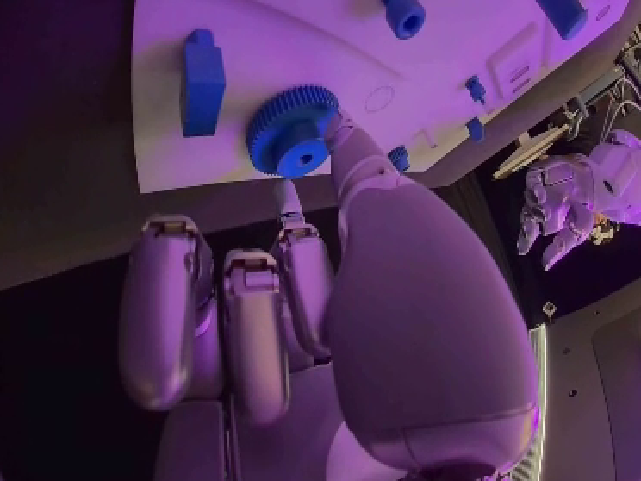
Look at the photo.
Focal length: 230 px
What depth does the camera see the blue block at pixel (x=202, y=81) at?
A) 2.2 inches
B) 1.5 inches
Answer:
A)
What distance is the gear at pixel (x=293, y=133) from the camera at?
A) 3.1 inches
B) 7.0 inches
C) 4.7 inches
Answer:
C)
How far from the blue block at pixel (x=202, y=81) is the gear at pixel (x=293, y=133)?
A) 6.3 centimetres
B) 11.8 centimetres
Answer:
A)
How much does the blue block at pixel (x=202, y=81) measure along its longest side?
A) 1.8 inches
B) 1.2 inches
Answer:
B)
